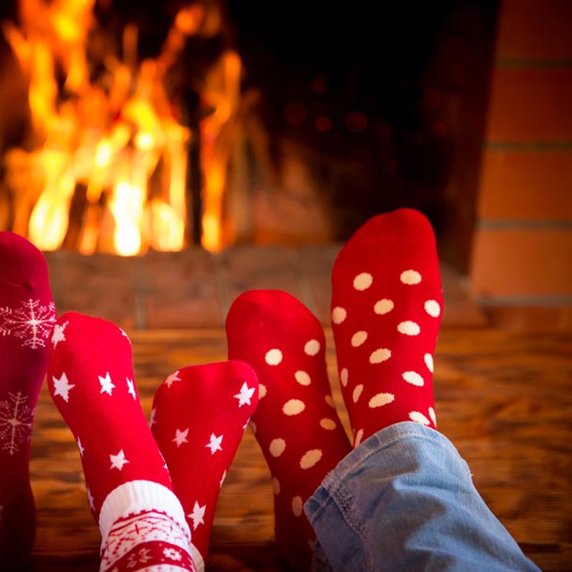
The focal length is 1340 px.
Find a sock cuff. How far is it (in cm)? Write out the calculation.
Pixel: (141, 503)
Opposite edges: (101, 505), (181, 505)
Apparent size = 181 - 101 = 80 px
Real size ~ 6.0 cm
Depth = focal length * real size / apparent size = 1340 * 6.0 / 80 = 100.5 cm
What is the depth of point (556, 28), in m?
1.44
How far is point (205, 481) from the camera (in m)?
1.11
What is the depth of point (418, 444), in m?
0.99
